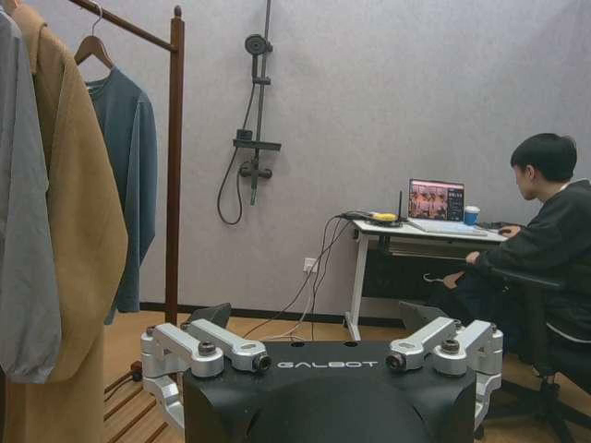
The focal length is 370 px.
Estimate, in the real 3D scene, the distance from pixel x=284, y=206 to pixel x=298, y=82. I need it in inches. 28.8 in
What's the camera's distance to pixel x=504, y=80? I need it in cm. 217.7 cm
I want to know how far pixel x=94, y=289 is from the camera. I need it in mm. 716 mm
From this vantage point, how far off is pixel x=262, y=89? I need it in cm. 208.1 cm
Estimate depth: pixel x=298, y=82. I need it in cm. 212.2 cm
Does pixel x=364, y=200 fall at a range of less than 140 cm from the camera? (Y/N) N
